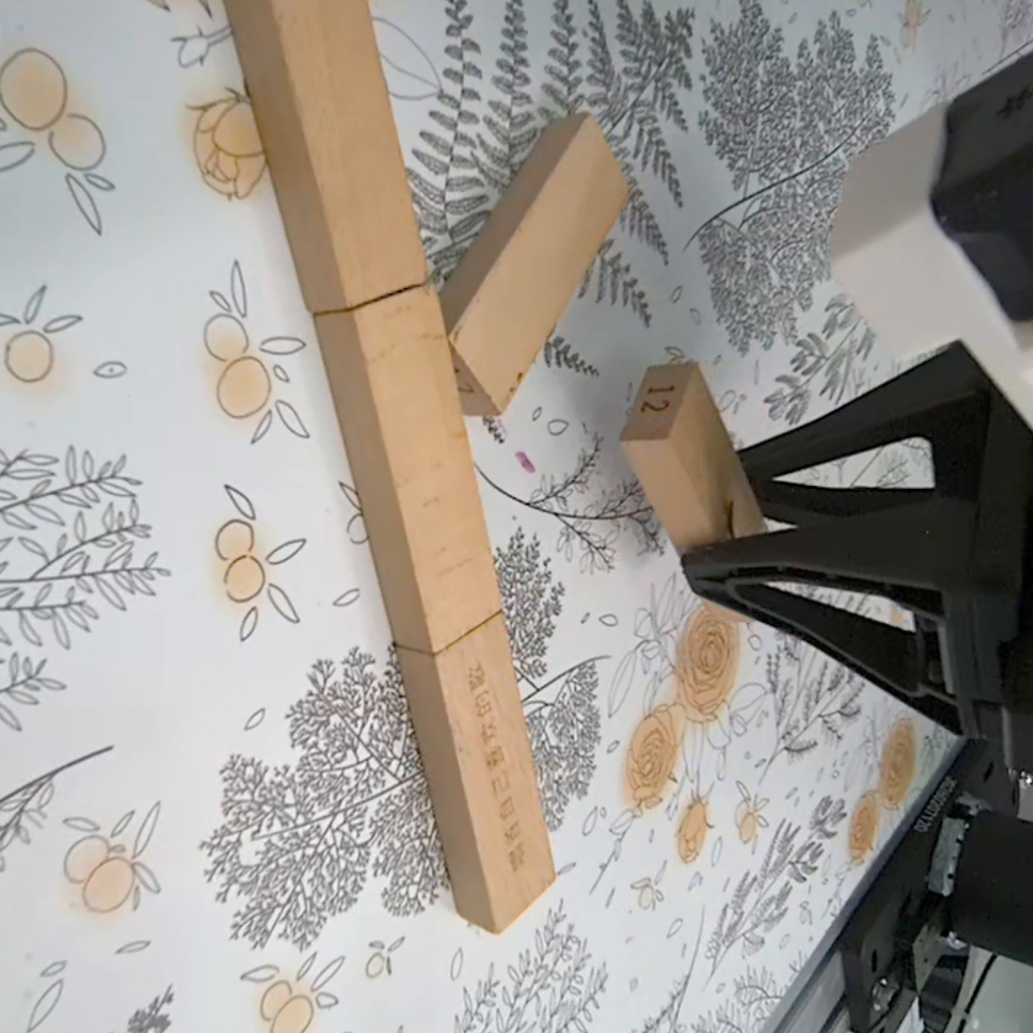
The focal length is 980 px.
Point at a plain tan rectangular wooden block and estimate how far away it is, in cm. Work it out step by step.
Pixel: (517, 277)
Endpoints: (480, 235), (576, 293)
Apparent span = sqrt((576 - 480)^2 + (293 - 235)^2) = 112 px
True span: about 2.9 cm
Depth = focal length * true span / apparent span = 980 * 2.9 / 112 = 25.4 cm
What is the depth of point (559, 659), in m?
0.278
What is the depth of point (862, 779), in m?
0.431
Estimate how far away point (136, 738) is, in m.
0.190
